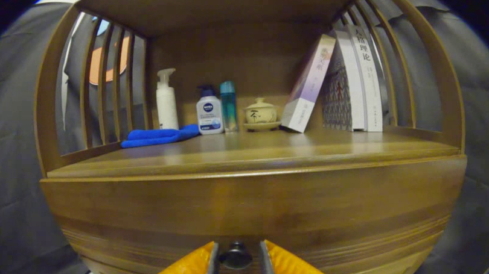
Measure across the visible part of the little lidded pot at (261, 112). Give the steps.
Actual size: about 7.2 cm
Edge pixels: (244, 115), (278, 114)
Size in the image = sqrt((278 - 244)^2 + (115 - 114)^2) = 34 px
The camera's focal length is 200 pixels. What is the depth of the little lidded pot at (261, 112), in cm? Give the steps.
Distance from the camera = focal length * actual size / size in the image = 200 * 7.2 / 34 = 42.4 cm
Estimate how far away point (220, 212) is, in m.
0.134
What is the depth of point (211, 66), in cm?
43.4
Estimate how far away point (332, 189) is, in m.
0.122
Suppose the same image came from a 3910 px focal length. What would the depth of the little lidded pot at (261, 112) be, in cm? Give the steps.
Distance from the camera = focal length * actual size / size in the image = 3910 * 7.2 / 34 = 828.0 cm
